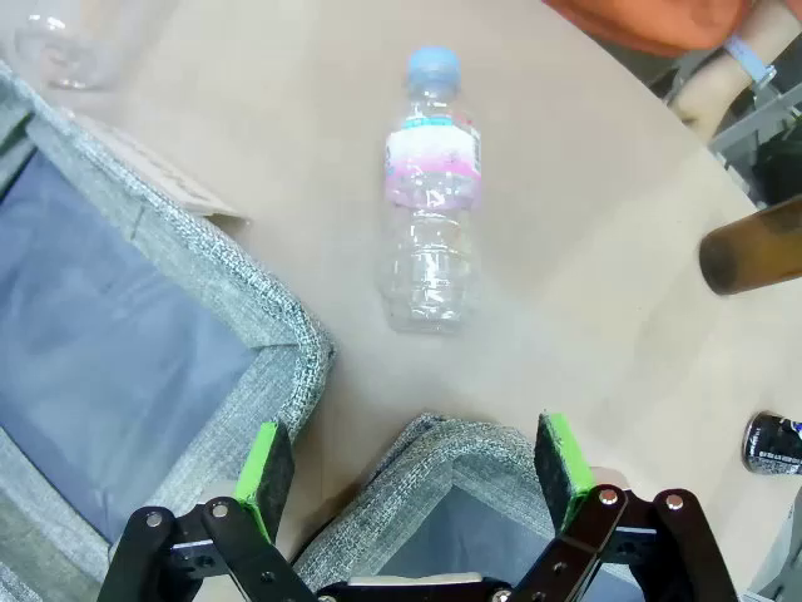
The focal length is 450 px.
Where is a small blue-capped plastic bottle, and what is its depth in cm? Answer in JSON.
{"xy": [432, 188], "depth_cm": 22.7}
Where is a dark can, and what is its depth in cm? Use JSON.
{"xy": [771, 442], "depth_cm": 27.1}
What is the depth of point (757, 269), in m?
0.25
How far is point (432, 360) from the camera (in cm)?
26.4
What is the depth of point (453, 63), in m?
0.25
